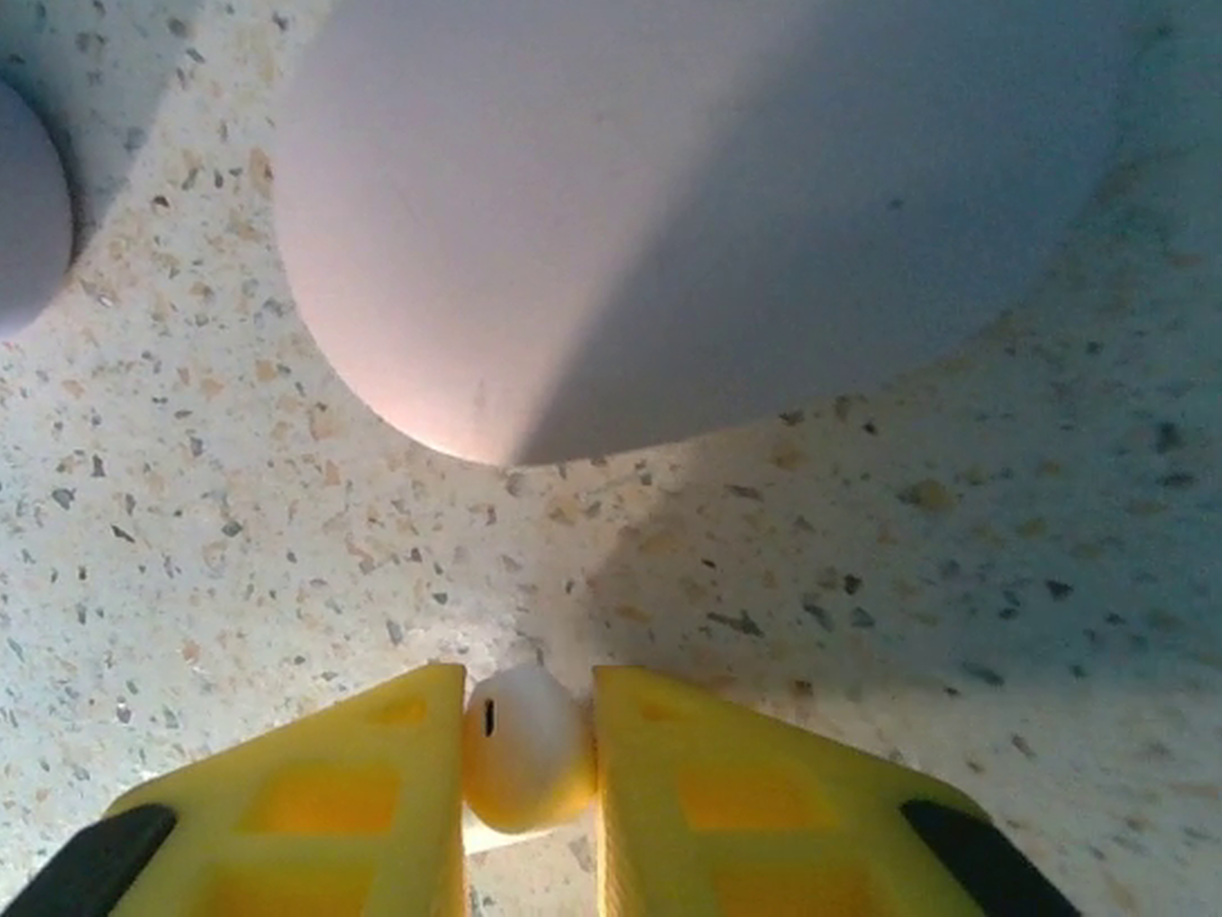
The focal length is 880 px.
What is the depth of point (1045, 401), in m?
0.073
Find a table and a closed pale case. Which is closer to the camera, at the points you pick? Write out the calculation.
Table: pixel (138, 515), depth ~ 12.2 cm
Closed pale case: pixel (697, 133), depth ~ 5.4 cm
Depths: 5.4 < 12.2
Closer to the camera: closed pale case
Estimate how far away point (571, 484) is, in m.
0.093
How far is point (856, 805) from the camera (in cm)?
6.3
